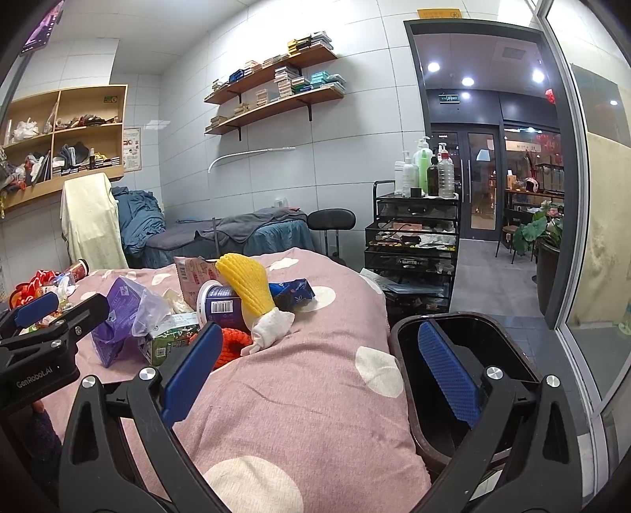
Question: Please give distance of the spot at pixel (129, 153) from the spot at pixel (187, 172).
Options: 8.0 ft | 2.2 ft | 5.2 ft | 3.4 ft
Answer: 3.4 ft

Question: Less than 3 ft between the lens and the spot at pixel (394, 331)?
Options: No | Yes
Answer: Yes

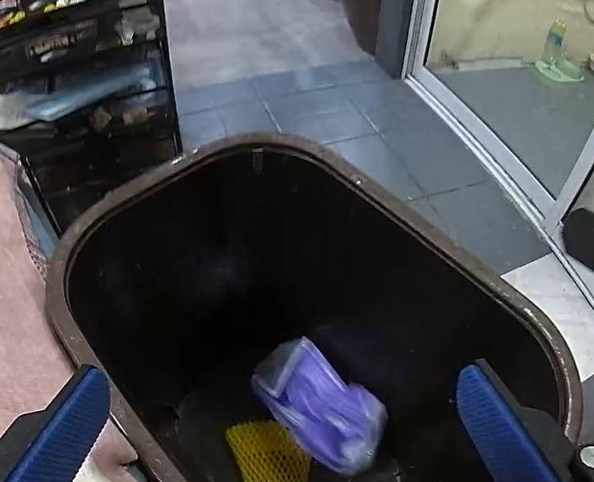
Question: Please give distance of the spot at pixel (455, 154) from the spot at pixel (181, 74).
Options: 8.1 ft | 3.9 ft | 2.7 ft | 5.6 ft
Answer: 3.9 ft

Question: Less than 3 ft between the lens and the spot at pixel (411, 191)?
Options: No | Yes
Answer: No

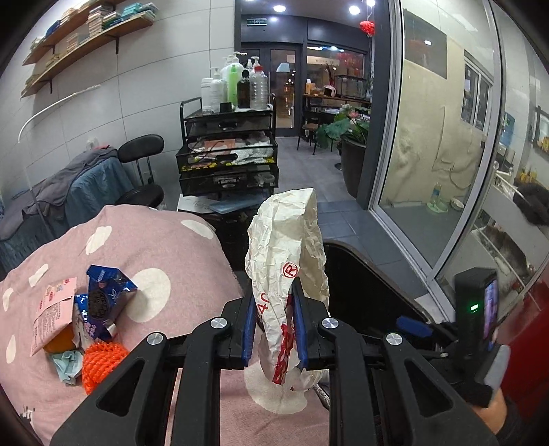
Question: Please give distance of the spot at pixel (321, 313) from the spot at pixel (319, 173).
Options: 15.6 ft | 8.6 ft
Answer: 8.6 ft

Question: Less than 3.4 ft between the lens and the spot at pixel (431, 231)?
Options: Yes | No
Answer: No

